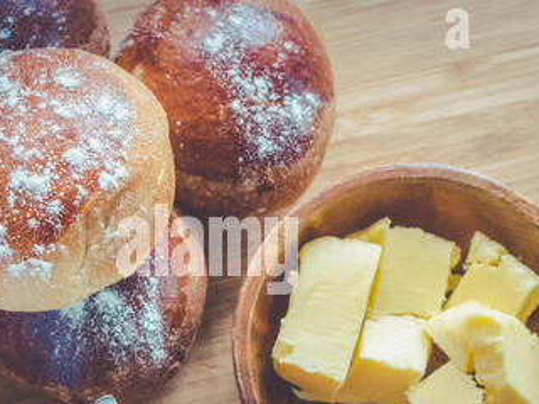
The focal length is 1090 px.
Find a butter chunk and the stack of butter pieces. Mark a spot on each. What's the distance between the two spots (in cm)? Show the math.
Butter chunk: pixel (325, 313), depth ≈ 37.2 cm
Stack of butter pieces: pixel (398, 329), depth ≈ 37.6 cm
Gap in the image plane ≈ 2.6 cm
Depth gap = 37.6 - 37.2 = 0.4 cm
Distance = √(gap in the image plane² + depth gap²) = √(2.6² + 0.4²) = 2.6 cm
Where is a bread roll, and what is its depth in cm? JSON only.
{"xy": [37, 177], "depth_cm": 34.3}
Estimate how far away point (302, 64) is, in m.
0.381
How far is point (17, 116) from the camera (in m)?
0.352
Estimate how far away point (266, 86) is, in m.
0.375
